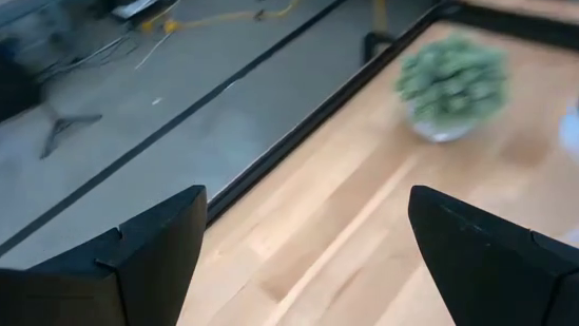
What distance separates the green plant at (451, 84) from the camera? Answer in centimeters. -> It's 43.2 centimeters away.
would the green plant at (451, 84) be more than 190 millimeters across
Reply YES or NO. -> NO
